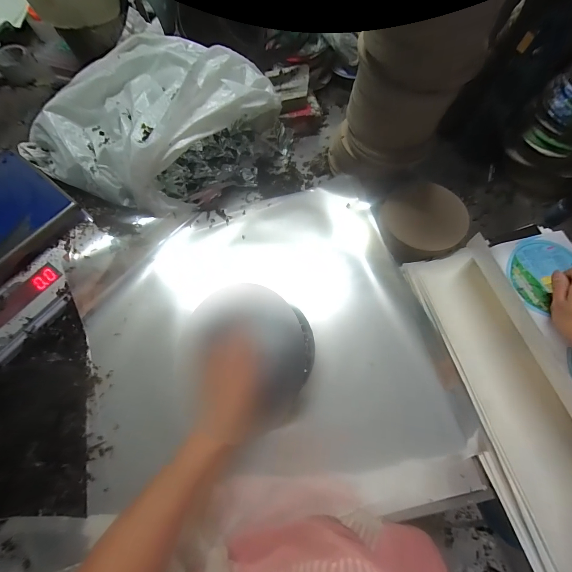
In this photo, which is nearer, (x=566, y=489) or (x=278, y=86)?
(x=566, y=489)

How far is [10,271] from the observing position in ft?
1.597

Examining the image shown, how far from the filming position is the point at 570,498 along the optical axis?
0.400 m

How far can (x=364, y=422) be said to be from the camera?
1.570ft

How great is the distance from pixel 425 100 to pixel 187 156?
1.404ft

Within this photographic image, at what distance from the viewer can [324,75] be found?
730 millimetres

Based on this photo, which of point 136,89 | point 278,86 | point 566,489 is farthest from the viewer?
point 278,86

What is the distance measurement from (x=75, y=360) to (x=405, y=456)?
0.560 metres

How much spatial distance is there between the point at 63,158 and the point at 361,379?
2.304 feet

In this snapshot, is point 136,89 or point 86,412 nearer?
point 86,412

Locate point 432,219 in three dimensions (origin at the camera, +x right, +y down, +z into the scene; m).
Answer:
(0.281, -0.128, 0.554)

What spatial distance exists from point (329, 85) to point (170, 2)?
40.0cm

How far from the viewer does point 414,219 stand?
55.9 centimetres

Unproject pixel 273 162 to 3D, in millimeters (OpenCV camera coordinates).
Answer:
(-28, -280, 659)

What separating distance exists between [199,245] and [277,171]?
0.809ft

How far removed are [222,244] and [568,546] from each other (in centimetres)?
69.2

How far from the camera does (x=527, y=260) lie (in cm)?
52.1

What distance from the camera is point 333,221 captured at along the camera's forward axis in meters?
0.585

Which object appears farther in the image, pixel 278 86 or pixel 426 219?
pixel 278 86

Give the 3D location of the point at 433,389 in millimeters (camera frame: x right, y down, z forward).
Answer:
(238, 168, 467)

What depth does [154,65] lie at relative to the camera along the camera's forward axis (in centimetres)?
51.8

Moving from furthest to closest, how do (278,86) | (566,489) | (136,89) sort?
1. (278,86)
2. (136,89)
3. (566,489)

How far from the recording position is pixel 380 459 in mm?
463
